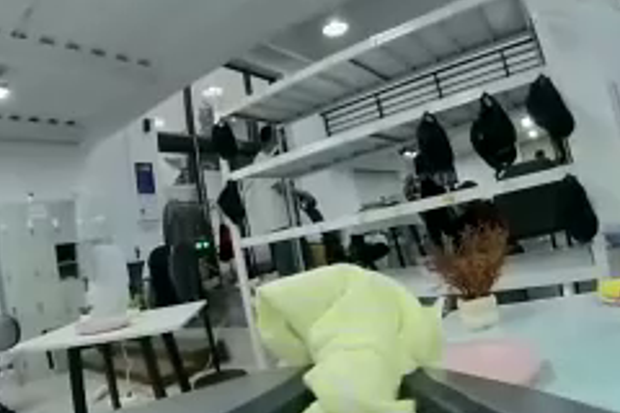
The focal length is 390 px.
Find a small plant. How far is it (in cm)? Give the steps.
Location: (471, 267)
Opposite edges: (448, 284), (507, 233)
Size in the image = sqrt((507 - 448)^2 + (284 - 233)^2) = 78 px
Real size: about 19.9 cm
Distance from the camera = focal length * real size / size in the image = 390 * 19.9 / 78 = 99.5 cm
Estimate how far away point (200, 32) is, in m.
3.184
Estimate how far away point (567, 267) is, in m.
1.505
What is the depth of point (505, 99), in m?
1.761
